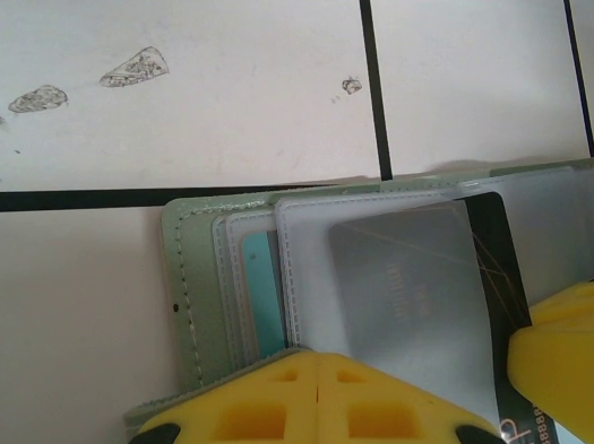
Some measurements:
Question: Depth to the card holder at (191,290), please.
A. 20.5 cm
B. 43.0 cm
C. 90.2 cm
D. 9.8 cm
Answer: D.

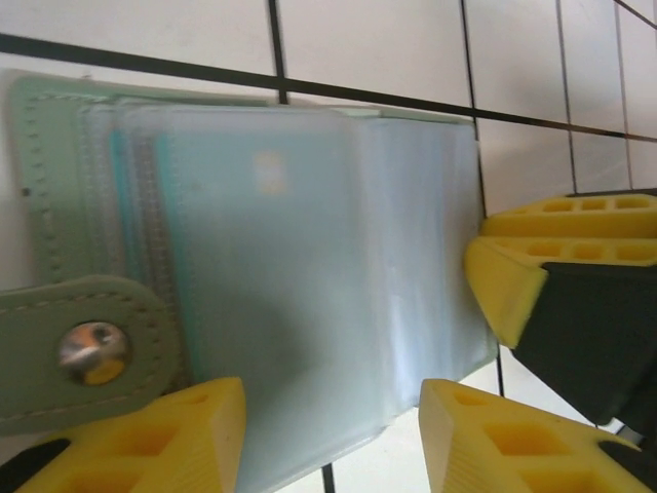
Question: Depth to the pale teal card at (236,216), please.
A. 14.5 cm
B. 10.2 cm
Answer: B.

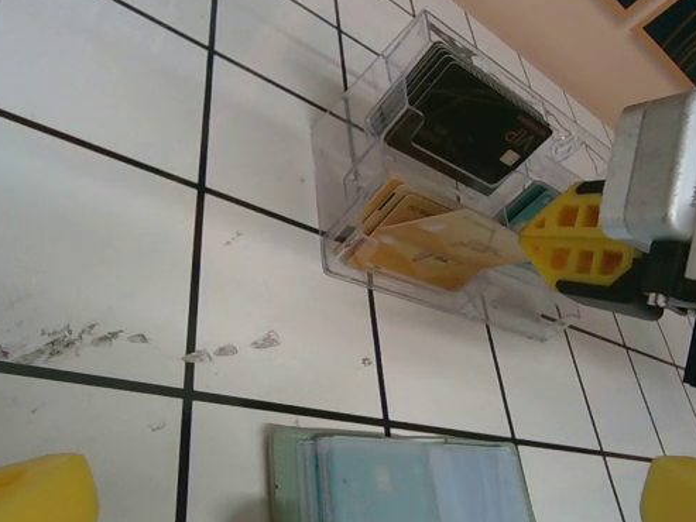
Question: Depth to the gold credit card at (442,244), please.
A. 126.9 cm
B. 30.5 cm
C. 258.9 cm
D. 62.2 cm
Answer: B.

